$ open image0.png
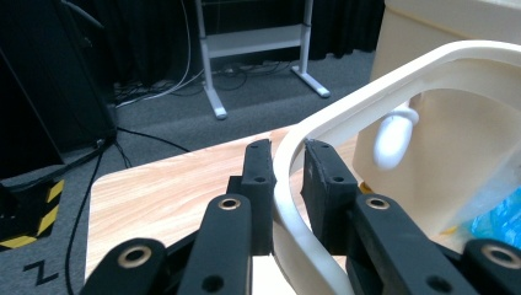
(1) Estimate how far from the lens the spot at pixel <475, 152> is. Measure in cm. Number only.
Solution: 21.6
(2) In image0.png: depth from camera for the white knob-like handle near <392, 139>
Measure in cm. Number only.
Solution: 20.2
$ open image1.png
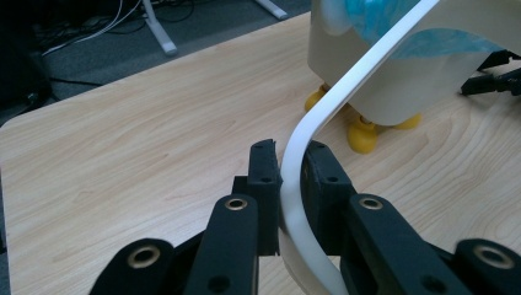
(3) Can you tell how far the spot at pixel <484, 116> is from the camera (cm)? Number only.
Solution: 36.9
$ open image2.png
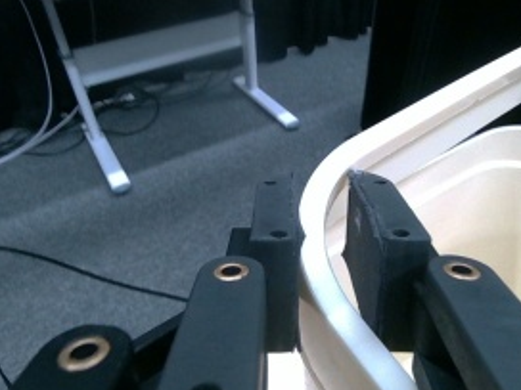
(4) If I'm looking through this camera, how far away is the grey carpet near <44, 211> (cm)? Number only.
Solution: 146.5
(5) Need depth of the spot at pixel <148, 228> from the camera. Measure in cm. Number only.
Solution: 138.8
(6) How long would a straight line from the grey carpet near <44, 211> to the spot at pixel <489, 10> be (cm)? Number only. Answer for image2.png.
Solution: 154.0
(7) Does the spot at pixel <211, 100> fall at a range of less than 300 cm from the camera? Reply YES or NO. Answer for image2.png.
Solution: YES.
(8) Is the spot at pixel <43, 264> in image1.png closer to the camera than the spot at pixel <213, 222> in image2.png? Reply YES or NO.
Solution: YES.
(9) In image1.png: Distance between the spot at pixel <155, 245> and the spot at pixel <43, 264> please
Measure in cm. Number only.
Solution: 28.8
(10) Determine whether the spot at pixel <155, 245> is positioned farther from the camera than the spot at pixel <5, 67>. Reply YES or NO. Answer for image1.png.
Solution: NO.
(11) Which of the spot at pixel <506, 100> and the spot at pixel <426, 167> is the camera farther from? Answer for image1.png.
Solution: spot at pixel <506, 100>
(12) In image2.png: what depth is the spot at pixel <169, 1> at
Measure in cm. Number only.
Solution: 172.6
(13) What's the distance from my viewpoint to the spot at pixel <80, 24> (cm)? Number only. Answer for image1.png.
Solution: 164.7
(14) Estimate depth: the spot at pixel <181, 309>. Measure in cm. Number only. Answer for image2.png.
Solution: 117.4
